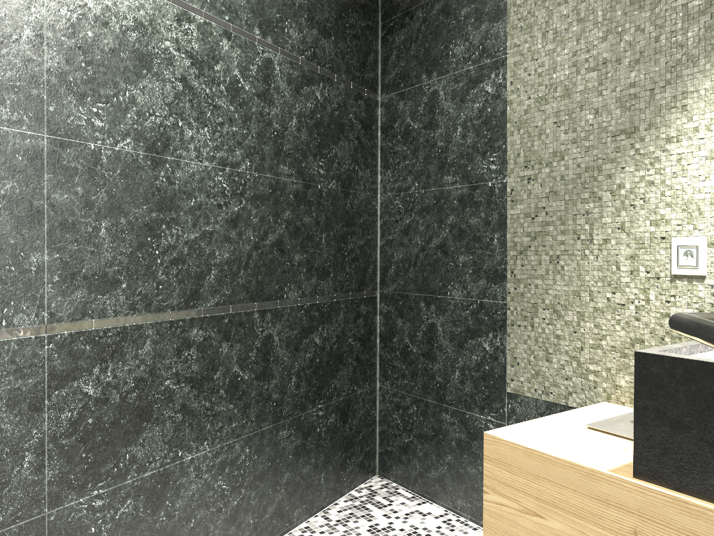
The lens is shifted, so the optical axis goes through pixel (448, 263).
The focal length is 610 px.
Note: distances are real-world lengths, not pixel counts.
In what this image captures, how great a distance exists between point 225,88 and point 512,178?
1.25 meters

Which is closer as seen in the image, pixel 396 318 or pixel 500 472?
pixel 500 472

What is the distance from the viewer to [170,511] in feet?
7.18

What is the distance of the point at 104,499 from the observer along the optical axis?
1946 mm

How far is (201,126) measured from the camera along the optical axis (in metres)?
2.30

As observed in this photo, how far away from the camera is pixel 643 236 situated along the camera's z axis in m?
2.22

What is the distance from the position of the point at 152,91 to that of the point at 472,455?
81.3 inches

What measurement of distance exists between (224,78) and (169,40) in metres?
0.27

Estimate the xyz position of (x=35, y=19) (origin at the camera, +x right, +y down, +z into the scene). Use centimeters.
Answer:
(-117, -69, 173)

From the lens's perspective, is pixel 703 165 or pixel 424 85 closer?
pixel 703 165

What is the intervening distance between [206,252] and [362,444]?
1577mm

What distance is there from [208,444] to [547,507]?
4.45 feet

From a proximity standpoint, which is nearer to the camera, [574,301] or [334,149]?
[574,301]

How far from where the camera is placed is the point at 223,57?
240 cm

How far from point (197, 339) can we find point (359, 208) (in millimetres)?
1285

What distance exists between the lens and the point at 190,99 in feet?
7.38

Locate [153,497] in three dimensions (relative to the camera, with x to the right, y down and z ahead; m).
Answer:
(-1.03, 0.82, 2.12)

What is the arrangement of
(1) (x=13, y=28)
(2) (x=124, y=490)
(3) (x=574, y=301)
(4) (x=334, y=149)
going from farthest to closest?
(4) (x=334, y=149)
(3) (x=574, y=301)
(2) (x=124, y=490)
(1) (x=13, y=28)

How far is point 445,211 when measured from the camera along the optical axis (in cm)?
307

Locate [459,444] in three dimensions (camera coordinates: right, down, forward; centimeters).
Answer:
(5, 89, 300)

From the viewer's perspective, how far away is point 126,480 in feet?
6.63

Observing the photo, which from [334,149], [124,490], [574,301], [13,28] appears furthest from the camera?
[334,149]

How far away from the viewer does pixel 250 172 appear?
255 centimetres
